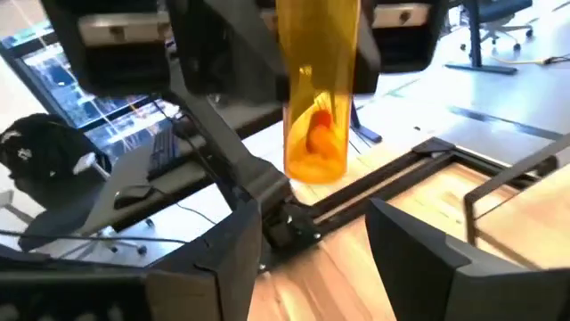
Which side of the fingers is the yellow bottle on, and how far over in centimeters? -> 0.2 centimetres left
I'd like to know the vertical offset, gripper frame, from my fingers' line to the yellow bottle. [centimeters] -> 6.4 centimetres up
